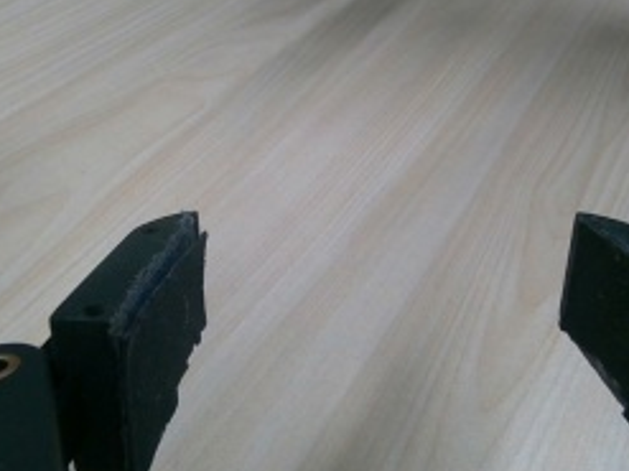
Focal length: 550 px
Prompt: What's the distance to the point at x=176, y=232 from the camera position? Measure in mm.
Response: 93 mm

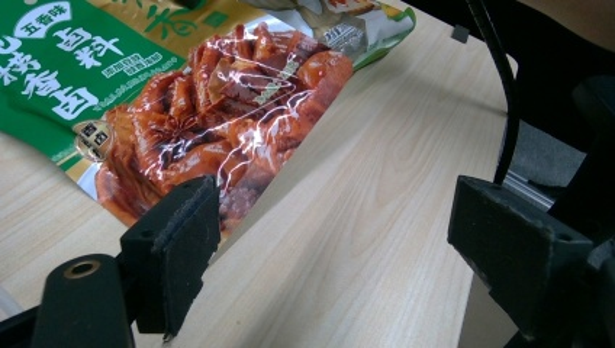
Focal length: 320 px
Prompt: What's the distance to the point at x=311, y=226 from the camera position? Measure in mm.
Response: 185 mm

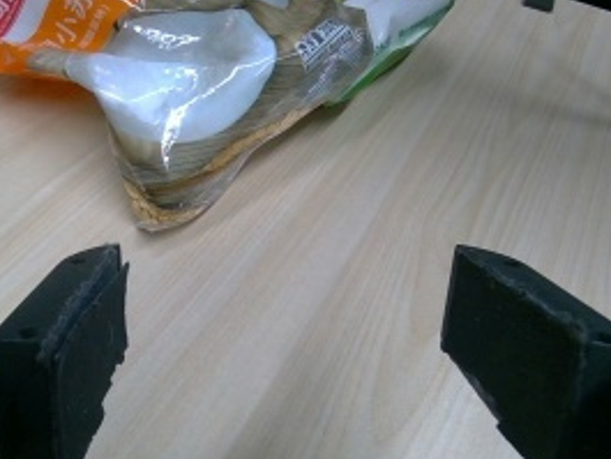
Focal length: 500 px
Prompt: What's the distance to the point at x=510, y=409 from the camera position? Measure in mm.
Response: 88 mm

